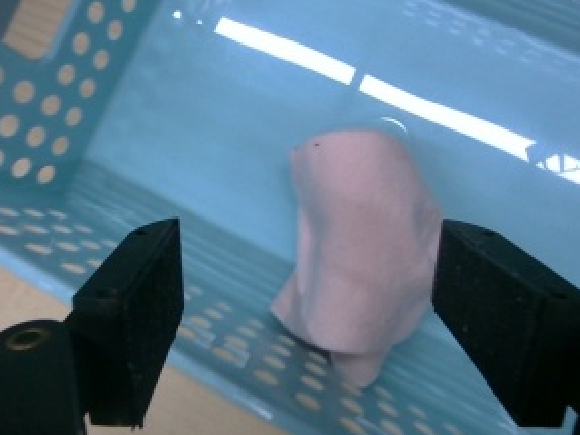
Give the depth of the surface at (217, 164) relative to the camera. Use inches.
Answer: 8.5 inches
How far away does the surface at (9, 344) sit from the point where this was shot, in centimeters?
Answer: 6.2 centimeters
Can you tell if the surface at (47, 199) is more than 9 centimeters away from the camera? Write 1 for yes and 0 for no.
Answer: 1
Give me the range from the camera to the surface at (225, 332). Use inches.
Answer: 6.3 inches
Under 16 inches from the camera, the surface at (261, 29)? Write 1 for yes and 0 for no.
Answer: 1
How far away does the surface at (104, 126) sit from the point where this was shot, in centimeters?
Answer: 22.2 centimeters
